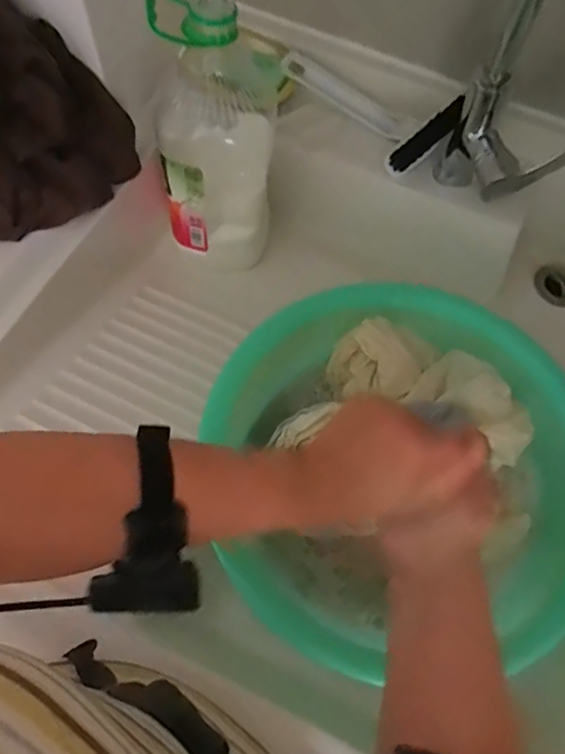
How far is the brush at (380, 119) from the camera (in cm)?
64.4
